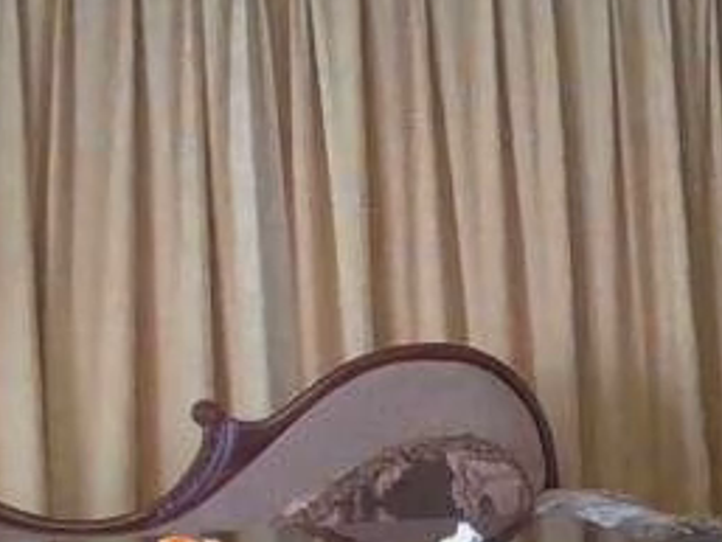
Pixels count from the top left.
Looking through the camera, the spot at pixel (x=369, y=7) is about 328.2cm away.
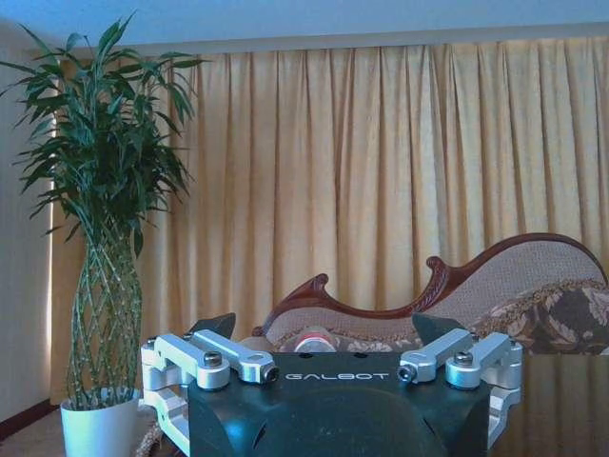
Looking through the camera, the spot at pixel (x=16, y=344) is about 219.5cm away.
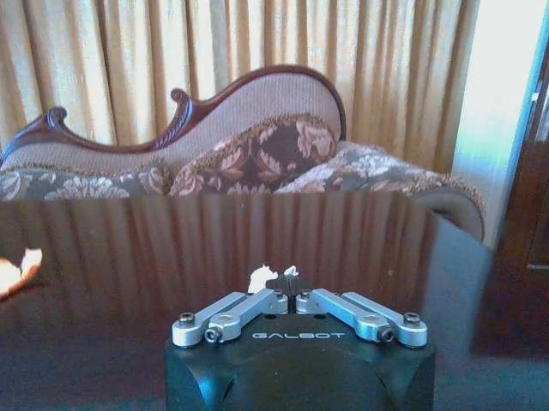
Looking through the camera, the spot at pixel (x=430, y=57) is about 219.9cm away.
